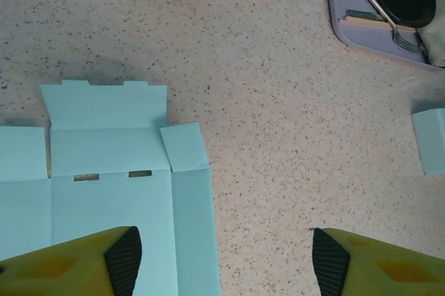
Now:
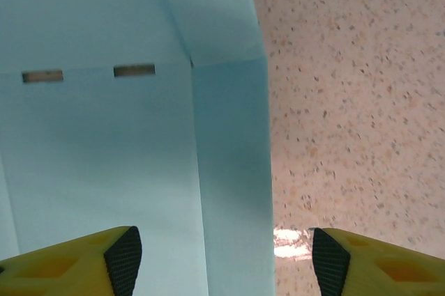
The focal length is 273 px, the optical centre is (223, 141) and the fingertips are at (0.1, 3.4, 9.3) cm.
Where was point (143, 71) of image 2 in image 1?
[145, 174]
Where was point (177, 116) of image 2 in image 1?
[163, 197]
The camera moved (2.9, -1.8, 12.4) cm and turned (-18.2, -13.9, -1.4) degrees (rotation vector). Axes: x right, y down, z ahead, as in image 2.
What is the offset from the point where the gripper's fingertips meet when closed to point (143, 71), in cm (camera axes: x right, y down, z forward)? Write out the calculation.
Same point in image 1: (145, 174)
Lens distortion: small
Without the rotation = (145, 174) rotated by (18.2, 13.9, 1.4) degrees = (214, 85)
Shift in x = 214 - 143 = 71 px
Pixels from centre = 214 - 223 = -9 px
Depth = (focal length * move right - pixels from centre * move ahead) / shift = (273 * 2.9 - (-9) * 12.4) / 71 = (791.7 - (-111.6)) / 71 = 903.3 / 71 = 12.7 cm
Right of the camera = (x - centre x) * depth / focal length = (143 - 223) * 12.7 / 273 = -3.7 cm
Down from the camera = (y - centre y) * depth / focal length = (71 - 141) * 12.7 / 273 = -3.3 cm
Offset = (right, down, depth) - fingertips = (-3.7, -3.3, 12.7) - (0.1, 3.4, 9.3) = (-3.8, -6.7, 3.4) cm
Between the fingers? no
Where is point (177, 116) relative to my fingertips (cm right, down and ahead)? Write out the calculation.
Same point in image 1: (163, 197)
Lens distortion: small
Without the rotation = (163, 197) rotated by (18.2, 13.9, 1.4) degrees = (231, 108)
Shift in x = 231 - 177 = 54 px
Pixels from centre = 231 - 223 = 8 px
Depth = (focal length * move right - pixels from centre * move ahead) / shift = (273 * 2.9 - 8 * 12.4) / 54 = (791.7 - 99.2) / 54 = 692.5 / 54 = 12.8 cm
Right of the camera = (x - centre x) * depth / focal length = (177 - 223) * 12.8 / 273 = -2.2 cm
Down from the camera = (y - centre y) * depth / focal length = (116 - 141) * 12.8 / 273 = -1.2 cm
Offset = (right, down, depth) - fingertips = (-2.2, -1.2, 12.8) - (0.1, 3.4, 9.3) = (-2.3, -4.6, 3.5) cm
Between the fingers? no
